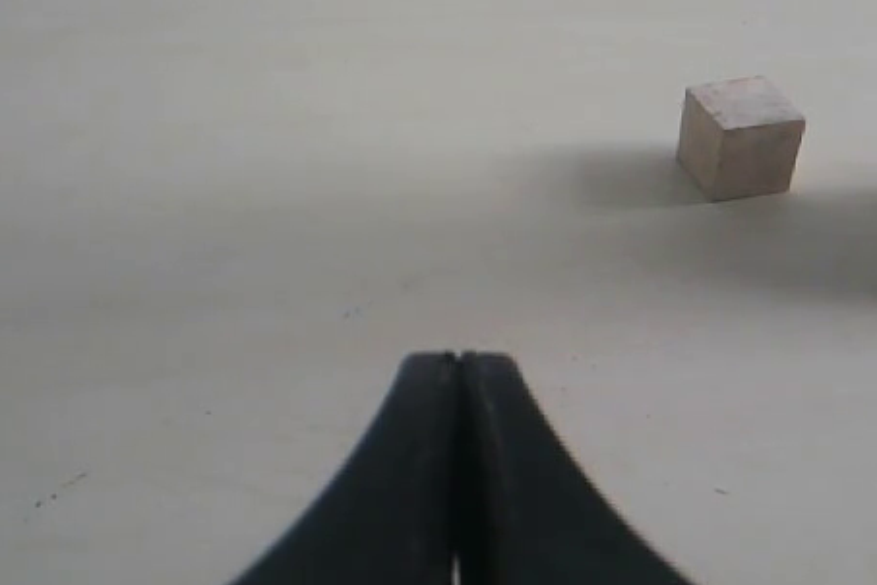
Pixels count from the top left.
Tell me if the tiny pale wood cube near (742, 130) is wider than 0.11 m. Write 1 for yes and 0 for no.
0
